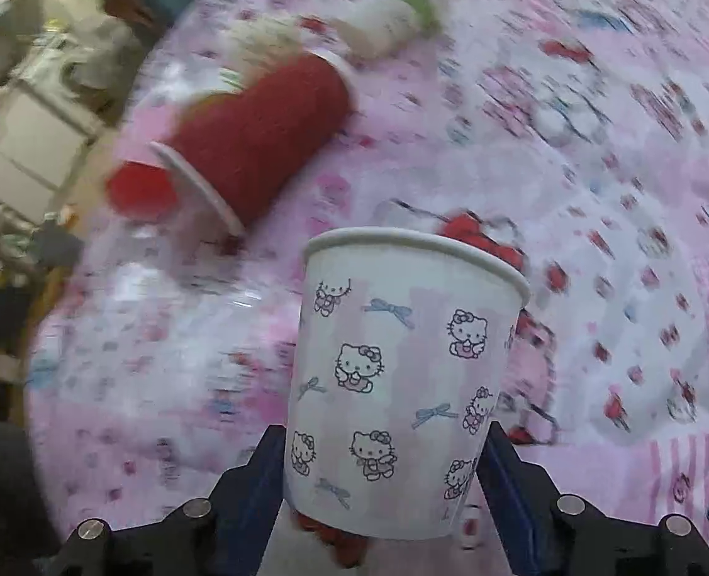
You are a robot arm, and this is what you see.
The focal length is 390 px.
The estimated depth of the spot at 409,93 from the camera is 27 centimetres.
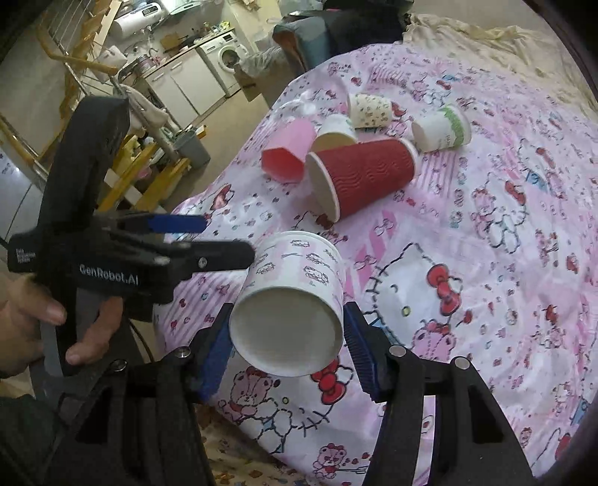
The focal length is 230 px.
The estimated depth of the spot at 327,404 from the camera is 17 centimetres.
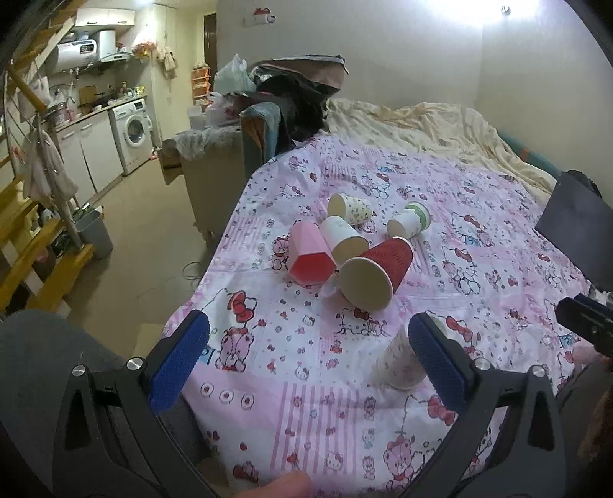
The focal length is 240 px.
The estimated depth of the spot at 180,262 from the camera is 108 centimetres.
